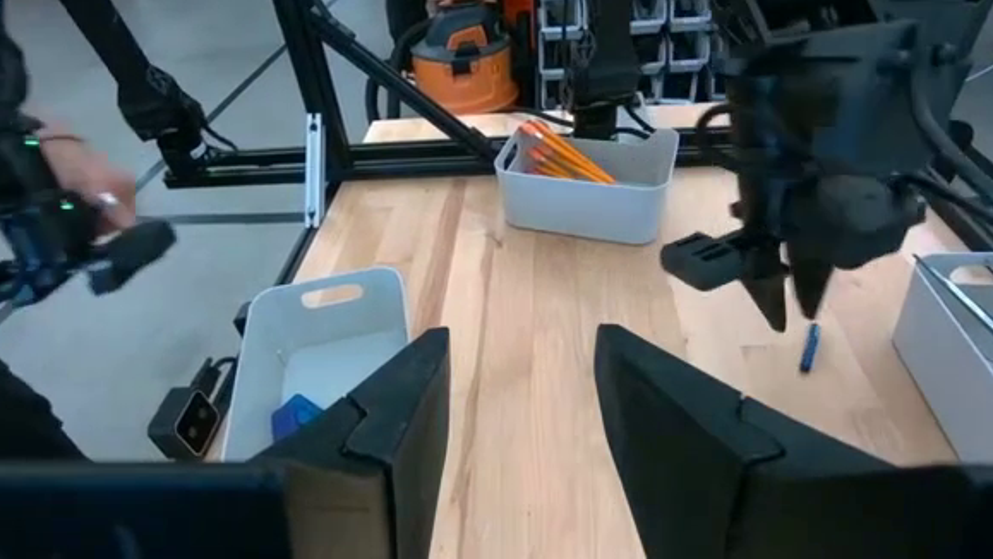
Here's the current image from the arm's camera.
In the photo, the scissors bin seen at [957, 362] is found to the right of the gripper.
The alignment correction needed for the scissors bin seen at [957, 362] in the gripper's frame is 34 cm to the right and 16 cm down.
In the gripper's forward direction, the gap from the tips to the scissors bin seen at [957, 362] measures 24 cm.
